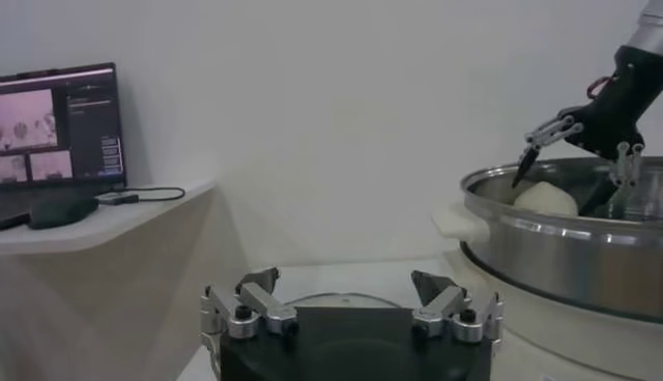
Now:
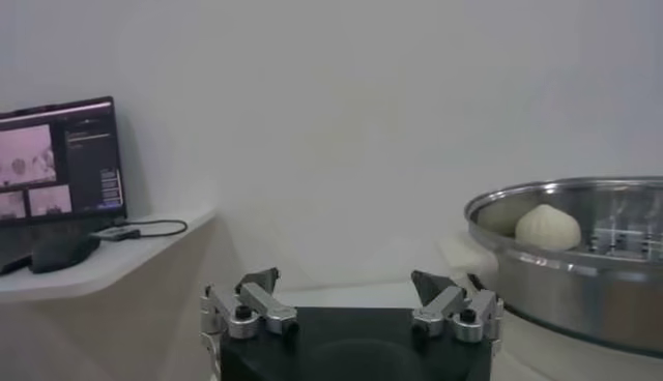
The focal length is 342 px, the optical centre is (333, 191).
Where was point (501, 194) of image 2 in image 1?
[500, 171]
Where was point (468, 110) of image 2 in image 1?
[473, 89]
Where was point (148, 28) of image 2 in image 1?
out of view
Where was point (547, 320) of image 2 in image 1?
[537, 286]
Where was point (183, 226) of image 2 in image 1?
[181, 192]
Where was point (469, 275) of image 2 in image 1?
[461, 244]
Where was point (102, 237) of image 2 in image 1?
[100, 200]
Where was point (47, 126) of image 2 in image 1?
[48, 91]
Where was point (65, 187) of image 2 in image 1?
[66, 153]
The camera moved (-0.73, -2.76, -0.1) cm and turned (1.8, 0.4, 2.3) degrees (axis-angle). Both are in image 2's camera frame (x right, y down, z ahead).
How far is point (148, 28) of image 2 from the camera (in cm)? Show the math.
Same point in image 1: out of view, so can't triangulate
Estimated depth ≈ 69.2 cm
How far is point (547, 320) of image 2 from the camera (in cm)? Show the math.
Same point in image 1: (537, 286)
Lens distortion: small
With the camera's turn undone = (537, 286) rotated by (-1.8, -0.4, -2.3) degrees = (539, 289)
Parallax in y = 289 - 320 = -31 px
Pixels from centre = 289 - 191 = 98 px
Depth = (focal length · move down - pixels from centre · move ahead) / parallax = (342 · (-2.76) - 98 · (-0.1)) / (-31) = (-943.92 - (-9.8)) / (-31) = -934.12 / (-31) = 30.1 cm
